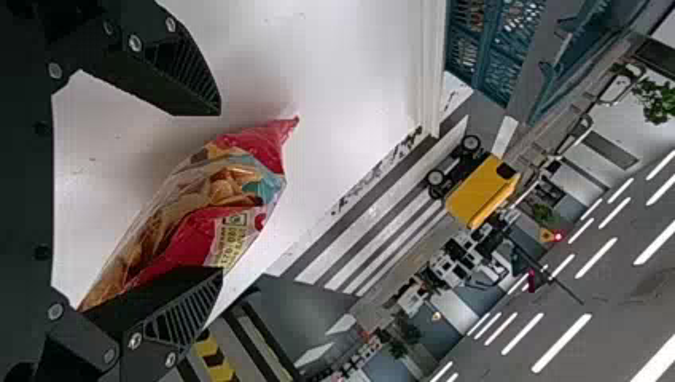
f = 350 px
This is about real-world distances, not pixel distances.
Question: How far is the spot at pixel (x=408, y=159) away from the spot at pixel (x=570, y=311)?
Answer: The spot at pixel (x=570, y=311) lies at a distance from the spot at pixel (x=408, y=159) of about 5.20 m.

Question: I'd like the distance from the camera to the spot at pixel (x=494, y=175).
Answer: The picture puts the spot at pixel (x=494, y=175) at a depth of 3.51 m.

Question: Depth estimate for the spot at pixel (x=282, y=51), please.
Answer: The spot at pixel (x=282, y=51) is at a depth of 0.30 m.

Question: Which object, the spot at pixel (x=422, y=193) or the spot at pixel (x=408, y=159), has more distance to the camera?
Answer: Of the spot at pixel (x=422, y=193) and the spot at pixel (x=408, y=159), the more remote from the camera is the spot at pixel (x=422, y=193).

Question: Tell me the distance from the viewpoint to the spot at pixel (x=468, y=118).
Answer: The spot at pixel (x=468, y=118) has a depth from the camera of 3.37 m.

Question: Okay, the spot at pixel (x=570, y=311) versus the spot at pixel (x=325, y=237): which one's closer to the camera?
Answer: Between the spot at pixel (x=570, y=311) and the spot at pixel (x=325, y=237), the one that comes first in depth is the spot at pixel (x=325, y=237).

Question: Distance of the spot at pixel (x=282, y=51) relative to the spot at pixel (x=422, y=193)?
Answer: Between the spot at pixel (x=422, y=193) and the spot at pixel (x=282, y=51), the distance is 3.94 m.

